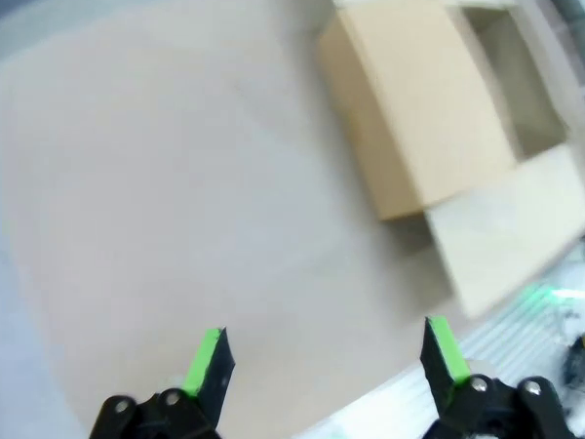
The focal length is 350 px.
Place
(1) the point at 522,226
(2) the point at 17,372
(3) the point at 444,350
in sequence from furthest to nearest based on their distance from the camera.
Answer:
(1) the point at 522,226, (2) the point at 17,372, (3) the point at 444,350

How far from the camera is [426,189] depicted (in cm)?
33.4

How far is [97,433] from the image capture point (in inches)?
3.05

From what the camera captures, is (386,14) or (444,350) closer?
(444,350)

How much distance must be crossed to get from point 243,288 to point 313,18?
1.251 ft

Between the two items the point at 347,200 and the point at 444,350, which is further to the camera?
the point at 347,200

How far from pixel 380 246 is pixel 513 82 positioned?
39.8 cm

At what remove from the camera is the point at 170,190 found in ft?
1.23

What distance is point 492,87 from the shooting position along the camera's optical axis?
532 millimetres

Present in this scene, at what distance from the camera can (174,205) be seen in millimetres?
373

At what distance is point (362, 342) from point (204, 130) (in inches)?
12.46

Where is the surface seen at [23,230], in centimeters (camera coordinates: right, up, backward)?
(-30.6, -1.1, -32.0)

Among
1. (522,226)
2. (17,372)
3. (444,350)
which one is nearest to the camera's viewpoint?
(444,350)

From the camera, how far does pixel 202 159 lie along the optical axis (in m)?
0.39

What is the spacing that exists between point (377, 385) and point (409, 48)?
0.40 metres

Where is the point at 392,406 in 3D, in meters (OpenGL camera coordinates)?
(0.177, -0.332, -0.552)

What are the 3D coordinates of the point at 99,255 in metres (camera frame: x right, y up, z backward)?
(-0.208, -0.038, -0.343)

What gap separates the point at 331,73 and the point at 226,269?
0.898 feet

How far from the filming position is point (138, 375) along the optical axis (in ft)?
1.10

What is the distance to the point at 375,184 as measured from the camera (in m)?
0.42

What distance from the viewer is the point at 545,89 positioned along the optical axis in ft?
1.47

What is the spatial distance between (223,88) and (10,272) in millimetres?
338
